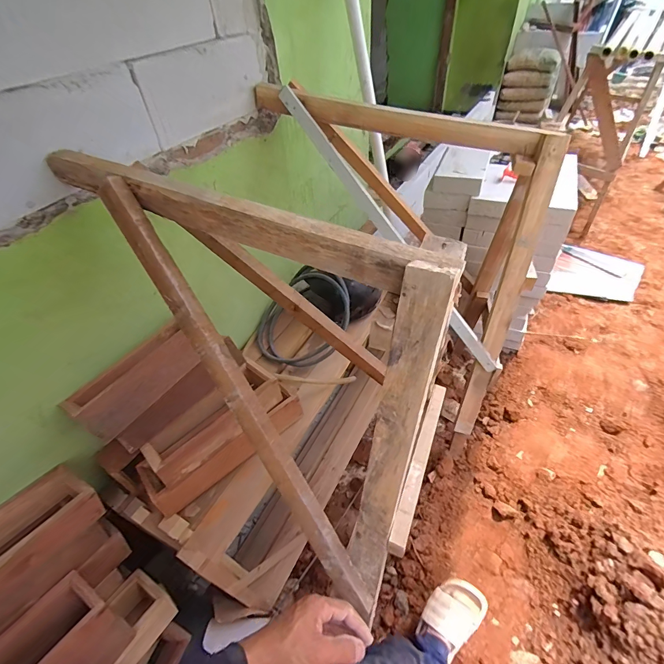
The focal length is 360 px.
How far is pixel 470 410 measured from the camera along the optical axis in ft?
4.673

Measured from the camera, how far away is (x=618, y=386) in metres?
1.844

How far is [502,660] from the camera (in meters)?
1.025

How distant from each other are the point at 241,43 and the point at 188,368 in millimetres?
1030

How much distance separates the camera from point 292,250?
631 mm

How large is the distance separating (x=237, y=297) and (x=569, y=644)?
1.532 metres

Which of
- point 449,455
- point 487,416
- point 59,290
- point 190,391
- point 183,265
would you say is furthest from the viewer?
point 487,416

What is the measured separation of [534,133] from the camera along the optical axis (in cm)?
101.9

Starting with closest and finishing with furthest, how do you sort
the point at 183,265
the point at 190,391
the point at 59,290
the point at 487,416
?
the point at 59,290 → the point at 190,391 → the point at 183,265 → the point at 487,416

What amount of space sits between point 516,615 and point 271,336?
126.8cm

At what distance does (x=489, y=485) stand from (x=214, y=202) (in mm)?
1448

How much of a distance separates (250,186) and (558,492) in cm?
162.0

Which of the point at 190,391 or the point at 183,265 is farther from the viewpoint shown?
the point at 183,265

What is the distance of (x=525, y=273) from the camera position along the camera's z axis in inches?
45.62

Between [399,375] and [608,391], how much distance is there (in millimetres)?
1845

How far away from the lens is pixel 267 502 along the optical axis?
60.31 inches

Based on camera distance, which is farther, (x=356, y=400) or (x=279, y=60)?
(x=356, y=400)

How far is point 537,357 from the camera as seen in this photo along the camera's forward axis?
1.973m

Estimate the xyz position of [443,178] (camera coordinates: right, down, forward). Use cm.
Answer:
(49.0, -67.8, 156.8)

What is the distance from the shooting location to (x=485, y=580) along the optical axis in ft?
3.893

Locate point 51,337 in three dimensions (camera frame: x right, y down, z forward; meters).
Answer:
(-0.683, 0.013, 0.867)

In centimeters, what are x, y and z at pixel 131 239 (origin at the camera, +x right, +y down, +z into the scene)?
(-40.5, -18.8, 72.0)

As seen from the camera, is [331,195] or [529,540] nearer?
[529,540]
